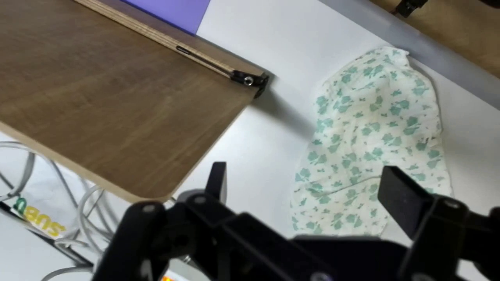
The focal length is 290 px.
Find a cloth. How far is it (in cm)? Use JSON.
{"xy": [379, 123], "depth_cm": 40.0}
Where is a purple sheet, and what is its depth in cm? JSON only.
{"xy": [181, 12], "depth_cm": 41.9}
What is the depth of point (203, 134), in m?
0.27
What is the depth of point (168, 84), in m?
0.32
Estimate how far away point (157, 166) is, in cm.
22.1
